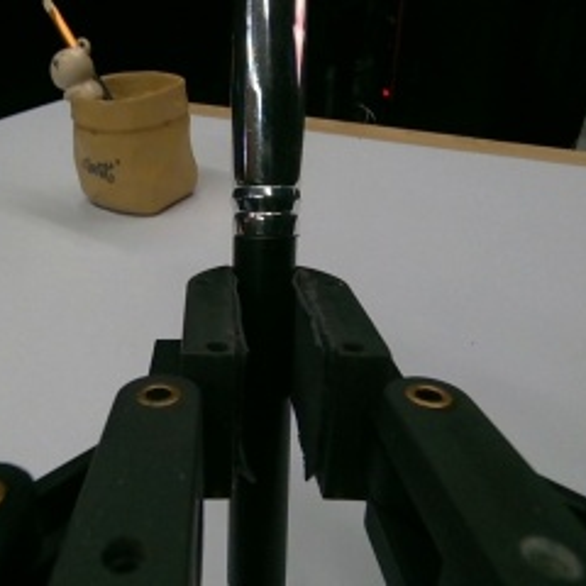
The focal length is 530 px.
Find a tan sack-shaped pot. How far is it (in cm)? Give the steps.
Pixel: (133, 147)
Edge pixels: (73, 152), (189, 136)
Apparent size = √((189 - 73)² + (152 - 136)²) = 117 px
Physical size ≈ 7.8 cm
Depth = focal length · physical size / apparent size = 530 · 7.8 / 117 = 35.3 cm
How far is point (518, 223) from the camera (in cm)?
30.1
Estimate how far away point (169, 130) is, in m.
0.333
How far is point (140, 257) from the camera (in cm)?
30.7
